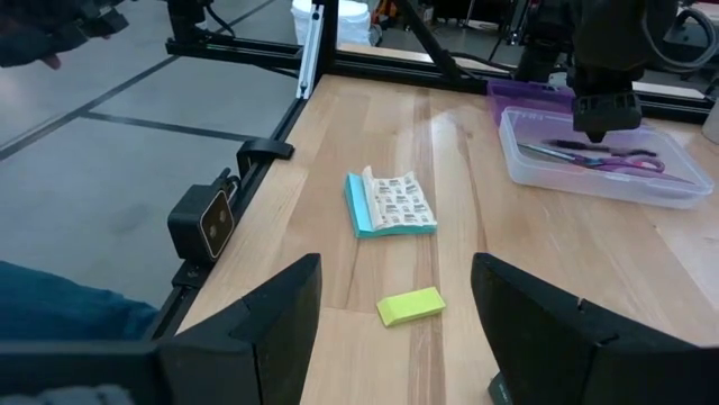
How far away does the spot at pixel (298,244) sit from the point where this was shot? around 320 mm
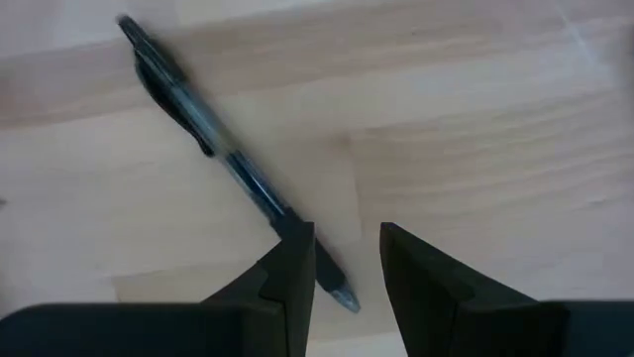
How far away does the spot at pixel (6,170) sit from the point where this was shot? around 136 mm
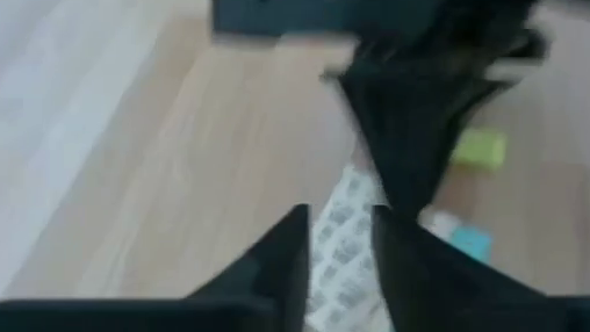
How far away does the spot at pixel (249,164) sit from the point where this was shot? around 232 mm
